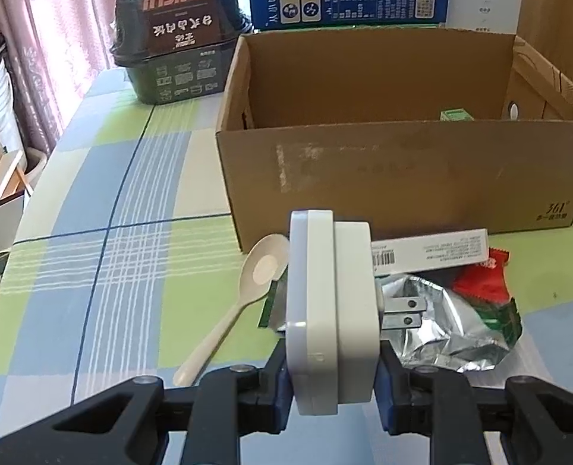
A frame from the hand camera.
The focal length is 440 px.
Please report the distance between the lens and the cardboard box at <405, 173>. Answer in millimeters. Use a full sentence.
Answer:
The cardboard box at <405, 173> is at a depth of 336 millimeters.
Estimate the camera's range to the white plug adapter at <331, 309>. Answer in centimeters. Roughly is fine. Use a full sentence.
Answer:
Looking through the camera, the white plug adapter at <331, 309> is about 12 centimeters away.
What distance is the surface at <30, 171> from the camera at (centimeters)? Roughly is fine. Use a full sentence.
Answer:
Relative to the camera, the surface at <30, 171> sits at a depth of 146 centimeters.
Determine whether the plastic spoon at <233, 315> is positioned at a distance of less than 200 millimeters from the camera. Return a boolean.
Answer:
false
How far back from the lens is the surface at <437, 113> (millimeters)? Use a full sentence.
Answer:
In this image, the depth of the surface at <437, 113> is roughly 530 millimeters.
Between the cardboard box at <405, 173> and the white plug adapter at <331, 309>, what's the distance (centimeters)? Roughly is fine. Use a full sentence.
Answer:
The white plug adapter at <331, 309> lies at a distance from the cardboard box at <405, 173> of about 24 centimeters.
